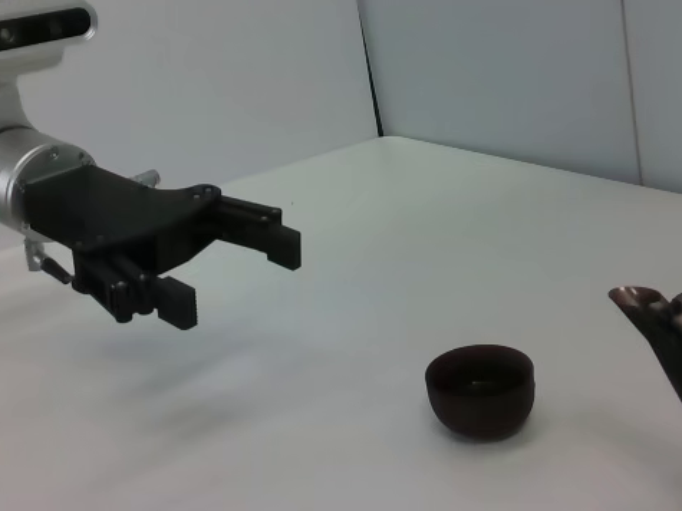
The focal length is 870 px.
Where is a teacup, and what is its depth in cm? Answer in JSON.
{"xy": [480, 392], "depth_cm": 42.7}
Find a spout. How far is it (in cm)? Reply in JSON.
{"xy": [674, 325], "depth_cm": 31.7}
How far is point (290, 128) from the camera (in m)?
1.02
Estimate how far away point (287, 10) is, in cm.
99.3
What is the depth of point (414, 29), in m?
0.96
